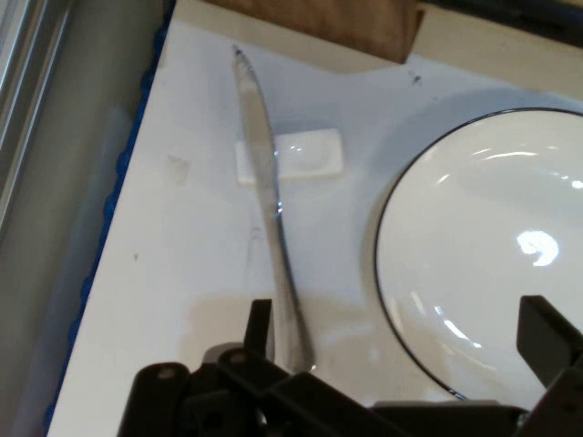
Would you say point <162, 238> sits under 20 inches away from the camera?
Yes
So how far away from us is the black-rimmed plate @ <492, 256> in this picture, in inches? Reply in plain English.
I'd estimate 14 inches.
Need depth of the knife @ <269, 201> from the camera. Answer in inches. Reply in plain English.
About 15 inches from the camera.
